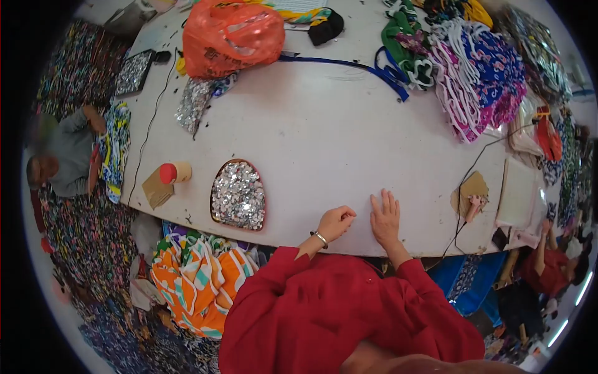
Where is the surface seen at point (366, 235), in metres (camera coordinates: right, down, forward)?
(0.164, 0.168, 0.575)

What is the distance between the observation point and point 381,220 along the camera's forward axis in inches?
20.15

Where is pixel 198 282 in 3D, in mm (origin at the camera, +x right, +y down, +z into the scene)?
(-326, 283, 410)

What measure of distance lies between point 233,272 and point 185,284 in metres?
0.17

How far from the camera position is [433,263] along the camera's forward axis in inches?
31.11

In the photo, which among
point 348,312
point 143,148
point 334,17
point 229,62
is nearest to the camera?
point 348,312

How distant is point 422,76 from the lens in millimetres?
468

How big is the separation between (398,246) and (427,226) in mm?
196

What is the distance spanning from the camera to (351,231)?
0.57 meters

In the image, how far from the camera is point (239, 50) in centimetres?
36.8

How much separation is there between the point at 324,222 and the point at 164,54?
93.9 cm

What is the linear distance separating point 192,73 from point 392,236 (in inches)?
30.48

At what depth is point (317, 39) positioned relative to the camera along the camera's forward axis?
18.39 inches

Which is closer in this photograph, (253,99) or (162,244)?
(253,99)

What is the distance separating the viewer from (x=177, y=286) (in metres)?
0.42

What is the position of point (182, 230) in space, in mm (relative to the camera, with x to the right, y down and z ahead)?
(-568, 208, 659)

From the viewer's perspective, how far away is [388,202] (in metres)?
0.53

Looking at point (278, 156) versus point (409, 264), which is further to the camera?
point (278, 156)

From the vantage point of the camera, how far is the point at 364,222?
1.860ft

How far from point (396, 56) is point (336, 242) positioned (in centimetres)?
62.7

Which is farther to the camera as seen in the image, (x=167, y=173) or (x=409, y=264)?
(x=167, y=173)

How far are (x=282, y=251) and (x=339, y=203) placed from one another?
0.22m

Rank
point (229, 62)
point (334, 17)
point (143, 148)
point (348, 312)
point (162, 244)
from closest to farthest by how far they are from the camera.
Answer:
1. point (348, 312)
2. point (229, 62)
3. point (334, 17)
4. point (143, 148)
5. point (162, 244)
